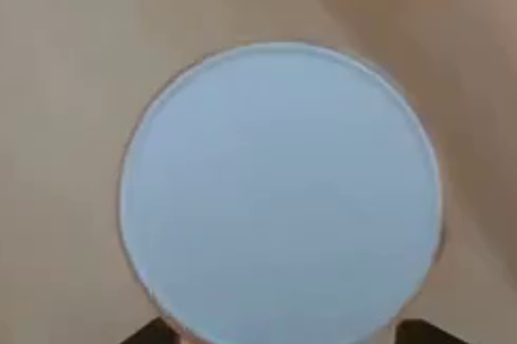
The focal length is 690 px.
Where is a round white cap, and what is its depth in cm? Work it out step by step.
Pixel: (281, 184)
Edges: (119, 201), (442, 201)
Size in the image = 442 − 119 = 323 px
Physical size ≈ 4.4 cm
Depth = focal length × physical size / size in the image = 690 × 4.4 / 323 = 9.4 cm
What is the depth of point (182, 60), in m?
0.17
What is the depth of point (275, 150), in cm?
9.5
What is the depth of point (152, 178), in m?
0.10
